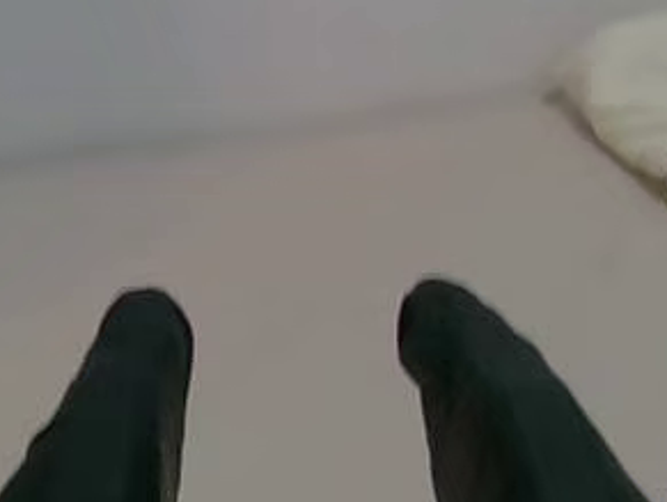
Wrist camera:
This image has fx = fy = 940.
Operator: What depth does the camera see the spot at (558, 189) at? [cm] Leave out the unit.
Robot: 85.5
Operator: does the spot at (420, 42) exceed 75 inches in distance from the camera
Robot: No.
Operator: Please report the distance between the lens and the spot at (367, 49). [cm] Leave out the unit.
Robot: 94.3
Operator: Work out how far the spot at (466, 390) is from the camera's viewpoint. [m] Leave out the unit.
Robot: 0.090
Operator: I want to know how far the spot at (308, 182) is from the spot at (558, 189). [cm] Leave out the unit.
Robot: 22.4
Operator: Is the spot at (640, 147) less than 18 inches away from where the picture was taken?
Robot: No.
